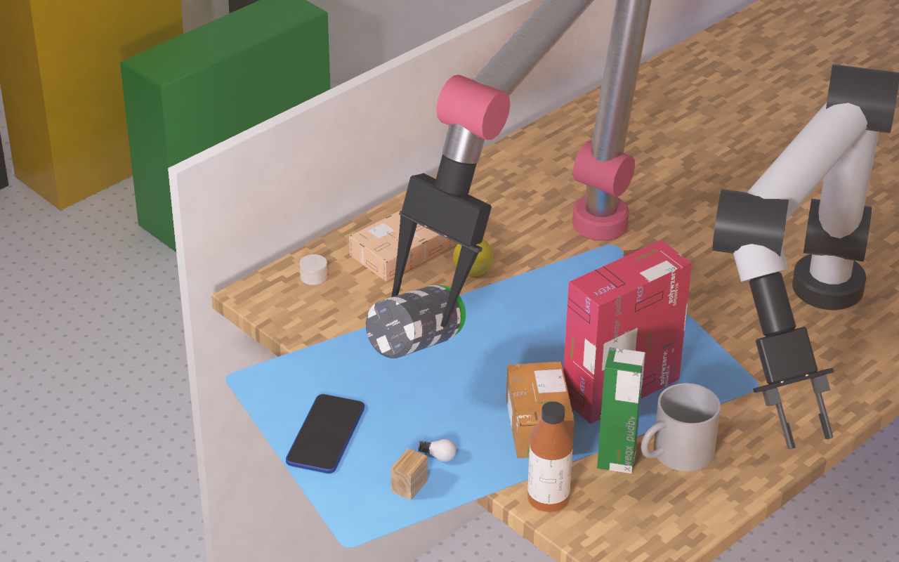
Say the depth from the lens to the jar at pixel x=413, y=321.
257 cm.
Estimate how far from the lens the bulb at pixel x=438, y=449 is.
261 cm.
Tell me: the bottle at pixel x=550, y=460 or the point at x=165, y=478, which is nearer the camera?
The bottle at pixel x=550, y=460.
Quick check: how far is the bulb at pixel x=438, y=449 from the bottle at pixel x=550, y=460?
19 cm.
